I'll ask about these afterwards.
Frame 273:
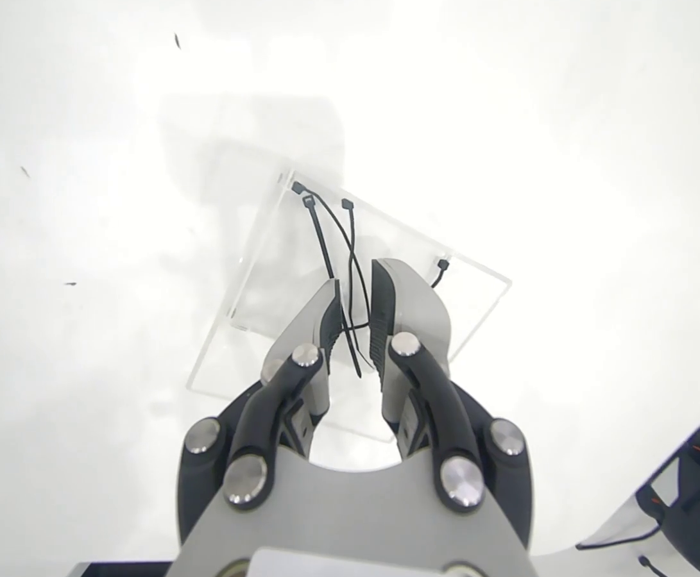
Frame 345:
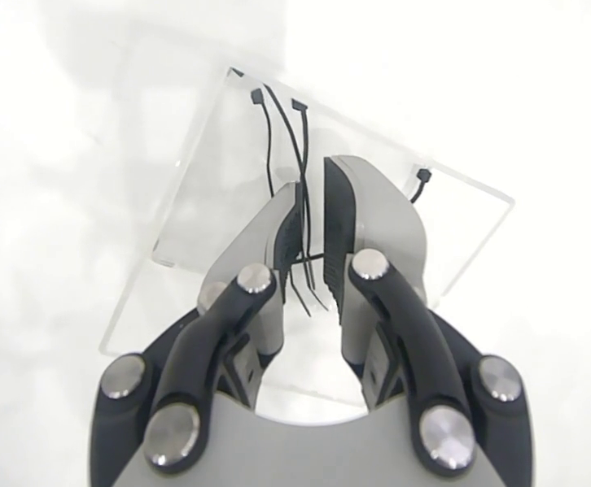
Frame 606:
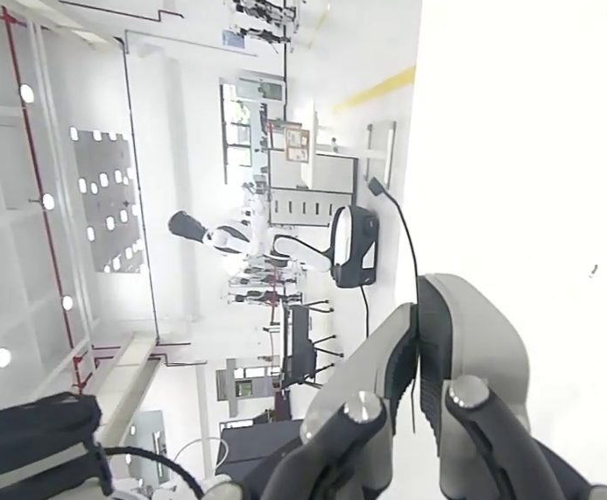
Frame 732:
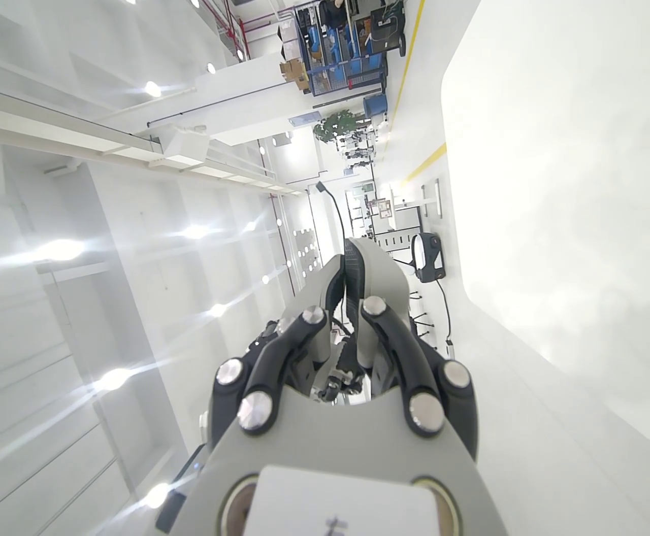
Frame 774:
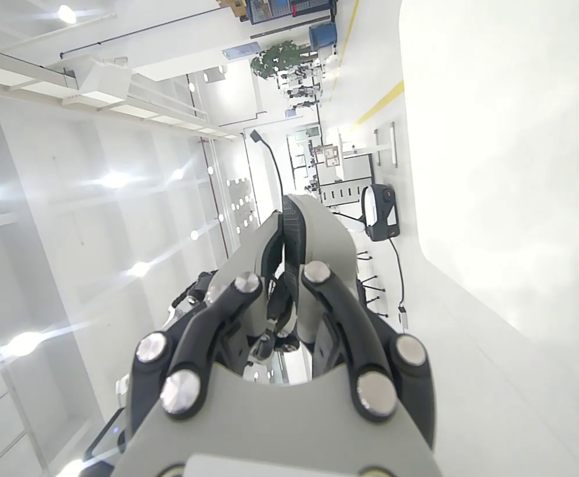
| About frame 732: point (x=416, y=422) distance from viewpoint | 6.6 cm |
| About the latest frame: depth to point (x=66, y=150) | 414.4 cm |
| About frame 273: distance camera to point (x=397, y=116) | 11.6 cm |
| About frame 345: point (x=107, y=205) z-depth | 13.7 cm |
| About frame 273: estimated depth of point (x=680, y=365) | 20.2 cm |
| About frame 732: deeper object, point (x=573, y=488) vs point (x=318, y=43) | Point (x=318, y=43) |
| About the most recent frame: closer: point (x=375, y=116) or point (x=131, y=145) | Point (x=375, y=116) |
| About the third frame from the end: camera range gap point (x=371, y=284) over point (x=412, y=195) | 261.2 cm |
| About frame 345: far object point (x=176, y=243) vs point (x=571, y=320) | Point (x=571, y=320) |
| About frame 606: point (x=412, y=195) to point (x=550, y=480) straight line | 64.4 cm |
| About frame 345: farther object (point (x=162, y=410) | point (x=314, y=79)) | Point (x=314, y=79) |
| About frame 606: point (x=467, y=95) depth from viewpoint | 47.3 cm |
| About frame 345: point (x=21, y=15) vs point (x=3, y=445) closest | Point (x=21, y=15) |
